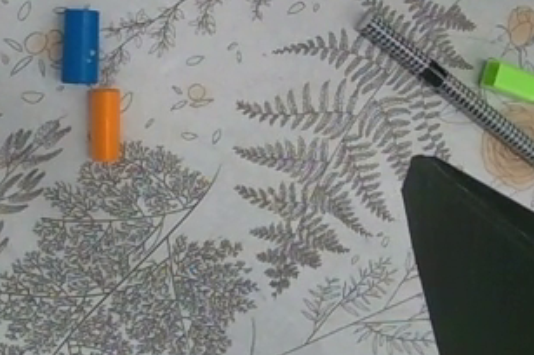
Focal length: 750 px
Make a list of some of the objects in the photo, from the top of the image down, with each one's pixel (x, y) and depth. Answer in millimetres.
- blue cylinder: [80, 58]; 308 mm
- orange cylinder: [105, 105]; 315 mm

